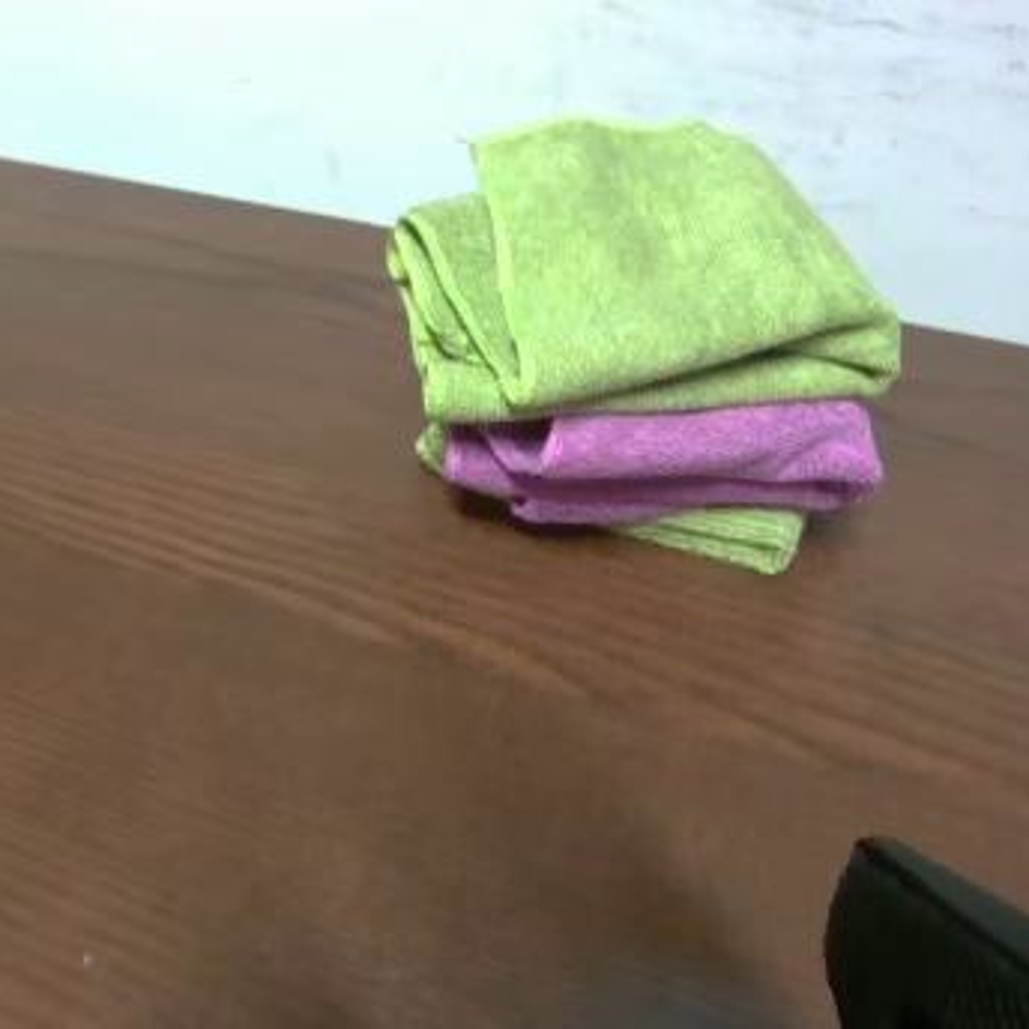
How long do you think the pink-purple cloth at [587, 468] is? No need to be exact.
approximately 15 centimetres
